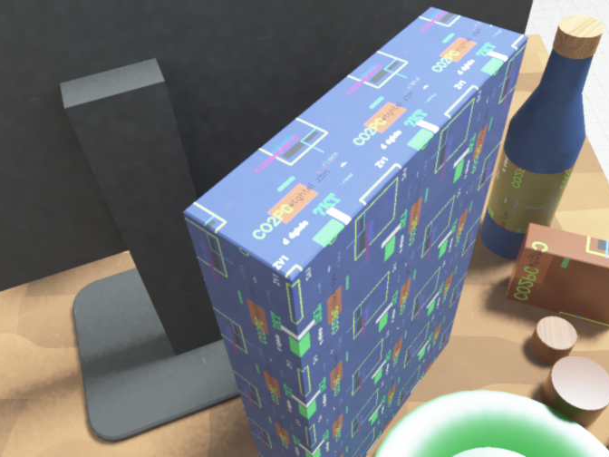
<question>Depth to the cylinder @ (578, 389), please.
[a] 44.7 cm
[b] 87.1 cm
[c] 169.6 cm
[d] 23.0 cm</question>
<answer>a</answer>
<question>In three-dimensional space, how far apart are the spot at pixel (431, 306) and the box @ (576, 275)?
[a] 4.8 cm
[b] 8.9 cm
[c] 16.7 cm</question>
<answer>c</answer>
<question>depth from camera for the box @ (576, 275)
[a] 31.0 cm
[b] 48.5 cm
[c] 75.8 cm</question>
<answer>b</answer>
